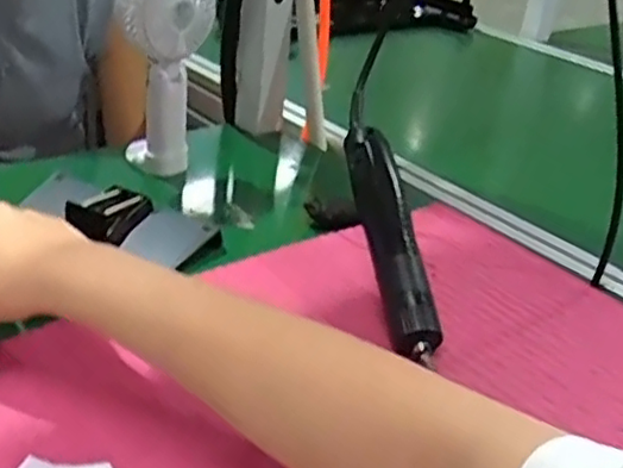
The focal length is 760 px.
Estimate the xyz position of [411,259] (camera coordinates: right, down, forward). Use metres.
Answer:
(0.070, 0.017, 0.526)

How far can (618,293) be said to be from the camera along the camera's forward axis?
0.606m

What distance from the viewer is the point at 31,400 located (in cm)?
42.5

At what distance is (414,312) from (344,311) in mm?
83

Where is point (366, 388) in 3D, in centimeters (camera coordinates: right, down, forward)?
(2.5, 7.0, 34.2)

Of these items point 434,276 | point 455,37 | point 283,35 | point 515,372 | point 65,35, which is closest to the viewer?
point 515,372

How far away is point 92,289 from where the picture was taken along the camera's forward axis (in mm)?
399

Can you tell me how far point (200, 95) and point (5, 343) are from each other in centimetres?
62.3

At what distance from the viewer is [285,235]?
659mm

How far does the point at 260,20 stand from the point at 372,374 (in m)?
0.524

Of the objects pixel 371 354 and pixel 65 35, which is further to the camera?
pixel 65 35

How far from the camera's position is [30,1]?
897mm

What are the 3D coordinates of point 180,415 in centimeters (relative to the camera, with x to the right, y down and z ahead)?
(-7.4, 10.2, 42.9)

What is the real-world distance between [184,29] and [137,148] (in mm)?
130

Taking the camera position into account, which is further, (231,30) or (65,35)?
(65,35)

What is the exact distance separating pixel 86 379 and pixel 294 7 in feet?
1.602

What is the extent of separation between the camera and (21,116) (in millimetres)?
994

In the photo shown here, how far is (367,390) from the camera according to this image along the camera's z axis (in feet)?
1.119

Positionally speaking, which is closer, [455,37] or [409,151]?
[455,37]

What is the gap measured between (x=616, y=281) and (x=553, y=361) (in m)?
0.151

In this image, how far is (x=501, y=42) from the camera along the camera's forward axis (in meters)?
1.367

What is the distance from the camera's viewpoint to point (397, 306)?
50.2 centimetres

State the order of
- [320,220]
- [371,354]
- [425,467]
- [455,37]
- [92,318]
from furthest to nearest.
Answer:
[455,37]
[320,220]
[92,318]
[371,354]
[425,467]
